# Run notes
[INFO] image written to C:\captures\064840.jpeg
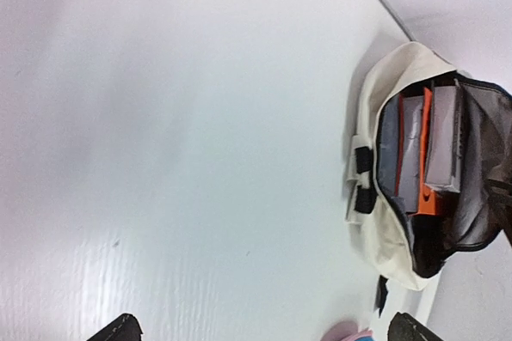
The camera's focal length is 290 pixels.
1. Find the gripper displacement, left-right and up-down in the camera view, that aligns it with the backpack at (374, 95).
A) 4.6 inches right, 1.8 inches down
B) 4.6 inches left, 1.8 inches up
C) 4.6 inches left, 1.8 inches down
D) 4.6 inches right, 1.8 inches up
D)
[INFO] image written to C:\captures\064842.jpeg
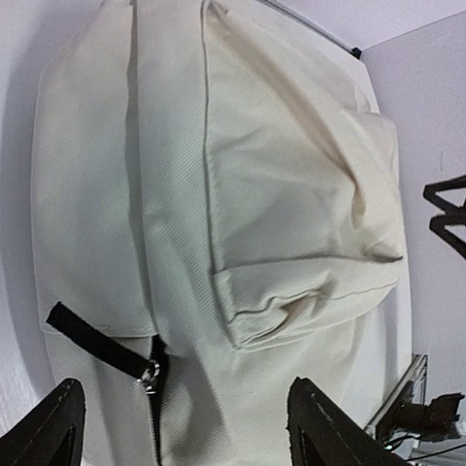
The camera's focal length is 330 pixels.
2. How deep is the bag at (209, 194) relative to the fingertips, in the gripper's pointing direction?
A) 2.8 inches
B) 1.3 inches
A)
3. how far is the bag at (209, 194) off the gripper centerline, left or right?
0.3 inches right
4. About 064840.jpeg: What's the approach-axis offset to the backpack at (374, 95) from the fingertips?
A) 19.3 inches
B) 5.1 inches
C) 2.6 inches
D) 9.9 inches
D)
